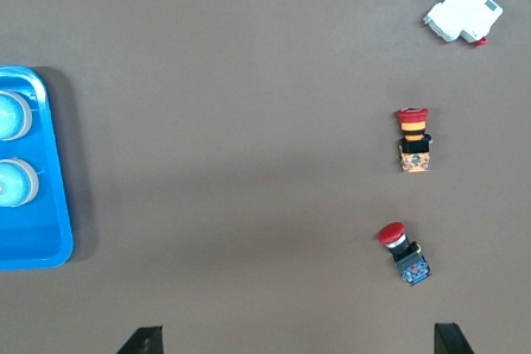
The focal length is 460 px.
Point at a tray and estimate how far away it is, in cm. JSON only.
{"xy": [26, 235], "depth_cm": 62.8}
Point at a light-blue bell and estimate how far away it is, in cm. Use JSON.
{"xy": [0, 113], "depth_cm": 55.9}
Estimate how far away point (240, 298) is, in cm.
63.8
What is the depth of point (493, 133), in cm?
58.4
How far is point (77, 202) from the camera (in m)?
0.62
